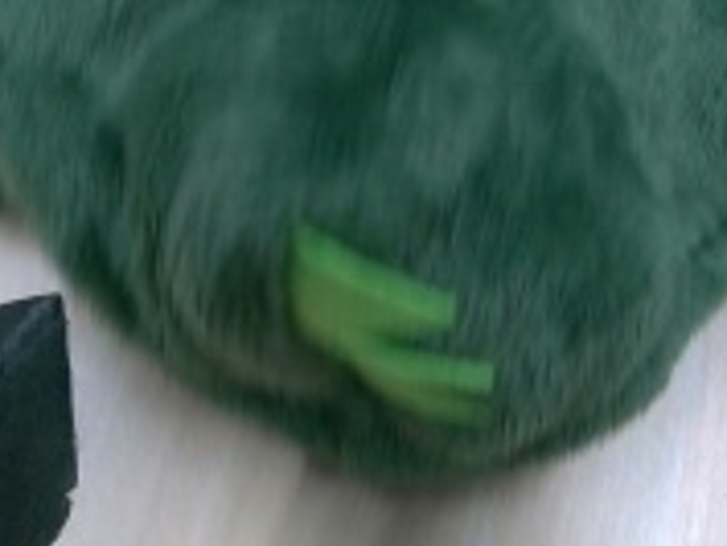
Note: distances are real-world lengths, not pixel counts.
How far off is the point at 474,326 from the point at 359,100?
33mm

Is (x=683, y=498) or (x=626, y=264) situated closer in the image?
(x=626, y=264)

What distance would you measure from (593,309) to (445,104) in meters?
0.034

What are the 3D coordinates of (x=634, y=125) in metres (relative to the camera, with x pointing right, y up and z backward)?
(0.037, 0.020, -0.124)

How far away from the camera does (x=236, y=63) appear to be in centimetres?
12.2

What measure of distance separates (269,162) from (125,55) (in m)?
0.033

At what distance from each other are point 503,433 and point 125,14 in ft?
0.275

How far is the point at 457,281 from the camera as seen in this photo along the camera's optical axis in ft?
0.385

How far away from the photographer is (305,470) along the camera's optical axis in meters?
0.158

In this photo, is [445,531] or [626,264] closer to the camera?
[626,264]

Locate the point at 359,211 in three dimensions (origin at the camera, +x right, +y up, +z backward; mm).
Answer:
(-1, 8, -116)

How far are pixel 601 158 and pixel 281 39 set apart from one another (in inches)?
1.80

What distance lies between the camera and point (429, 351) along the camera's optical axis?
0.119m

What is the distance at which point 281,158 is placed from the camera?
4.63 inches

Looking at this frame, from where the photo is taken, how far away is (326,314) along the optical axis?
11.9 centimetres

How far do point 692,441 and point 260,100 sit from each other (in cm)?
10.4

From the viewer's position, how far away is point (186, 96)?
0.406 feet

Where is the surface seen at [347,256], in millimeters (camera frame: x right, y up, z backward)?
(-2, 2, -116)

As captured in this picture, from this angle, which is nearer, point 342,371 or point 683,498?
point 342,371

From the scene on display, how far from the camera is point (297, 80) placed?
0.120m

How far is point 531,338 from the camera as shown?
120mm
